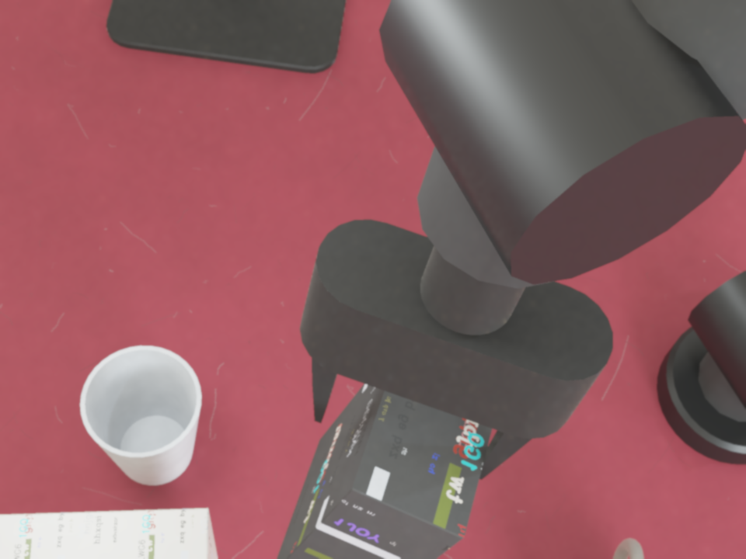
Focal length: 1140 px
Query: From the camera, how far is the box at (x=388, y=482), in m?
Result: 0.580 metres
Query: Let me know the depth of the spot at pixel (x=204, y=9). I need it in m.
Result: 1.088 metres
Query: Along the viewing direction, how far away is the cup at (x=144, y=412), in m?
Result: 0.895 metres
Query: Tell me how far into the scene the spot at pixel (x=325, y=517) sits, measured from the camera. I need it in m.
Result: 0.606 metres
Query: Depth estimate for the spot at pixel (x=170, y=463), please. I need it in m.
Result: 0.829 metres
